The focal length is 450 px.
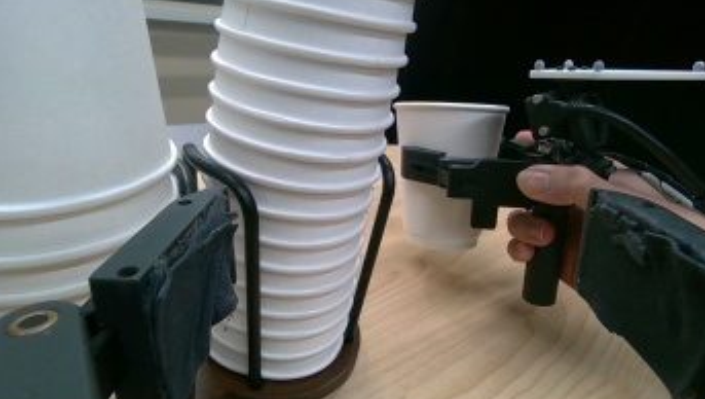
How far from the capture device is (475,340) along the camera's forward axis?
30.8 cm

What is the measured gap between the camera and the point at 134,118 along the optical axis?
14.1 centimetres

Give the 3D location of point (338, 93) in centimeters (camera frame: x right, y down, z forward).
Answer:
(-0.6, -4.2, 17.7)

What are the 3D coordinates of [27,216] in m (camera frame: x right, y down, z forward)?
(-0.089, 0.005, 0.122)

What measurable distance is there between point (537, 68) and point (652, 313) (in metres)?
0.228

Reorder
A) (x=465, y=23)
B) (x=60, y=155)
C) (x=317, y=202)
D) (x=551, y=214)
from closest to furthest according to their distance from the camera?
(x=60, y=155) < (x=317, y=202) < (x=551, y=214) < (x=465, y=23)

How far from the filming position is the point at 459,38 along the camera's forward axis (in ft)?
4.143

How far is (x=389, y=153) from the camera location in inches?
25.29

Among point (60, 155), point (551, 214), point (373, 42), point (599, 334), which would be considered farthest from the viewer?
point (599, 334)

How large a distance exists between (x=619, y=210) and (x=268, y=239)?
0.474 ft

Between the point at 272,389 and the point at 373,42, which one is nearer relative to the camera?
the point at 373,42

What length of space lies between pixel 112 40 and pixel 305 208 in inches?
3.84

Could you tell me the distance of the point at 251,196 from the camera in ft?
0.620

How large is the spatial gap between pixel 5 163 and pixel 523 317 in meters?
0.329

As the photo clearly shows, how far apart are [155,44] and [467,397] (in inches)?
59.88

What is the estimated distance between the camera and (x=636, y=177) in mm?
269

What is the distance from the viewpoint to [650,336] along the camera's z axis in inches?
3.17

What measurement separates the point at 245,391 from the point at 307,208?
108mm

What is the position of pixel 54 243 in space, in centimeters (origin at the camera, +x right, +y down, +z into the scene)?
(-8.6, 1.3, 12.9)

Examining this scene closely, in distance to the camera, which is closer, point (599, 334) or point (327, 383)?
point (327, 383)

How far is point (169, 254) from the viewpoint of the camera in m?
0.074

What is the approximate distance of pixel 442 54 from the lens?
1310 mm

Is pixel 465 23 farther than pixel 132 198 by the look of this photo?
Yes
